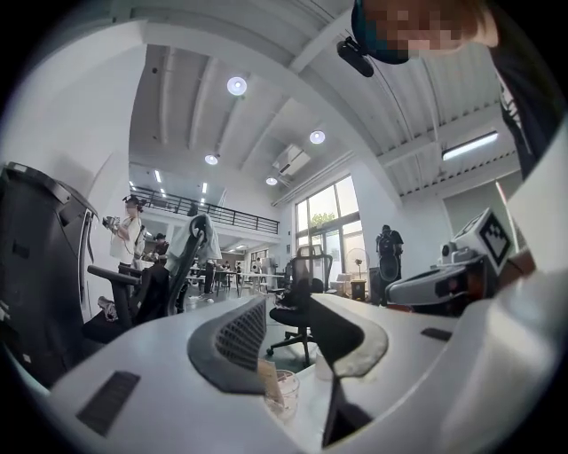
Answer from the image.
Q1. Would you say point column 185, row 218 sits under 3 meters away from the camera? Answer yes or no.
A1. no

Q2. From the camera, how far is point column 305, row 208? Use a full sentence.
A2. Relative to the camera, point column 305, row 208 sits at a depth of 6.09 meters.

Q3. Say whether point column 247, row 202 sits closer to the lens than point column 247, row 118 does. Answer yes or no.
A3. no

Q4. How far does point column 191, row 295 lie from the point of view of this shot? Use a full sentence.
A4. The camera depth at point column 191, row 295 is 2.90 meters.

Q5. Point column 327, row 246 — depth? Use a full sentence.
A5. The distance from the camera to point column 327, row 246 is 4.96 meters.

Q6. Need depth of point column 341, row 168 from the camera. Use a full sentence.
A6. The image puts point column 341, row 168 at a depth of 4.72 meters.

Q7. Tell me the distance between point column 191, row 295 and point column 247, row 118. Use a full sentence.
A7. The estimated distance from point column 247, row 118 to point column 191, row 295 is 6.09 meters.

